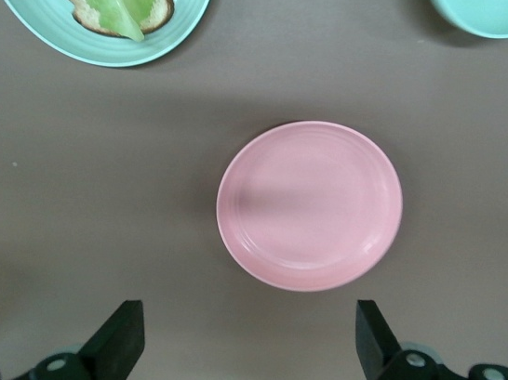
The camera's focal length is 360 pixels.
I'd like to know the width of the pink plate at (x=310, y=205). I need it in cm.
approximately 19.7 cm
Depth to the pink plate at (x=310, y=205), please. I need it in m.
approximately 0.404 m
